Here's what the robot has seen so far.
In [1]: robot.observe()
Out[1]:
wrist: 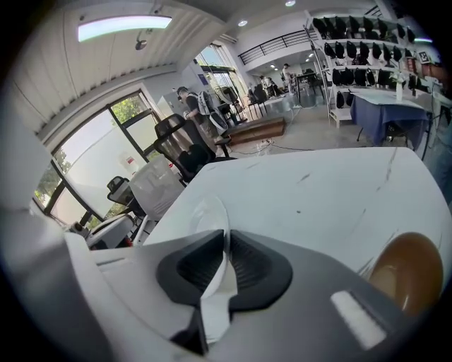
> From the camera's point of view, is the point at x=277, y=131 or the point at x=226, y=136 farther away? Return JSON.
{"answer": "point at x=226, y=136"}
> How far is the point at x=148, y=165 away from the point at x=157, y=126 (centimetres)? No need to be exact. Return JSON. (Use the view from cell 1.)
{"answer_cm": 49}
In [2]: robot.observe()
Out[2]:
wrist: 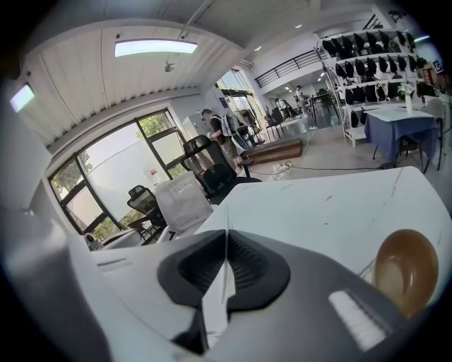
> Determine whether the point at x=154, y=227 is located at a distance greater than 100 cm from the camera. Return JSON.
{"answer": true}
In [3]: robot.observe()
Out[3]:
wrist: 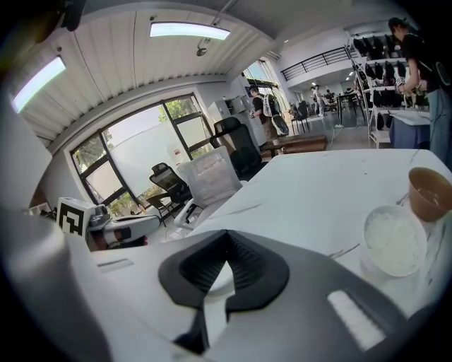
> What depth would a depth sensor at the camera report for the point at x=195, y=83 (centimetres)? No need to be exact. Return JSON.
{"answer_cm": 229}
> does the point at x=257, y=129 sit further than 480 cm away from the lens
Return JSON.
{"answer": false}
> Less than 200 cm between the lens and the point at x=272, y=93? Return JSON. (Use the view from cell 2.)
{"answer": false}
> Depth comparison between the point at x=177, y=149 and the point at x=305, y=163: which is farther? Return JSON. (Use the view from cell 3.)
{"answer": "point at x=177, y=149"}
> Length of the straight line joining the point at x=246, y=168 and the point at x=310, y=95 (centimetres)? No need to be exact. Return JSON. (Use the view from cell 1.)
{"answer_cm": 417}
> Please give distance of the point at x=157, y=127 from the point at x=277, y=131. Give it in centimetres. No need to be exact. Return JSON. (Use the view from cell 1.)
{"answer_cm": 203}
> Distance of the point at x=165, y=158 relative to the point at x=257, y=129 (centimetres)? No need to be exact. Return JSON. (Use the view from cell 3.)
{"answer_cm": 268}
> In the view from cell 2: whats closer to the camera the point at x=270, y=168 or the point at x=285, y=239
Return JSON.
{"answer": "point at x=285, y=239"}
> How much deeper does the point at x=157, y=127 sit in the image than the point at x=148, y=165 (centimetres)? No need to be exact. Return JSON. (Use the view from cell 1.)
{"answer_cm": 22}
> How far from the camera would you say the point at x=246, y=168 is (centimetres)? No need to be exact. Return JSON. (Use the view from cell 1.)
{"answer_cm": 30}
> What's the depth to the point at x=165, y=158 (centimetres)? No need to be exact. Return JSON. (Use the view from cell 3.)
{"answer_cm": 234}
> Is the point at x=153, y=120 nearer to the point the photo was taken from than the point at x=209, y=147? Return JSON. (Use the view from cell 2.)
{"answer": false}
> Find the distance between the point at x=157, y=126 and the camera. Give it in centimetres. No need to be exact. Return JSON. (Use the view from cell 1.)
{"answer_cm": 91}
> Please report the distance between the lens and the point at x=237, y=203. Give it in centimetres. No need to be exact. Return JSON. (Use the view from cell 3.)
{"answer_cm": 32}
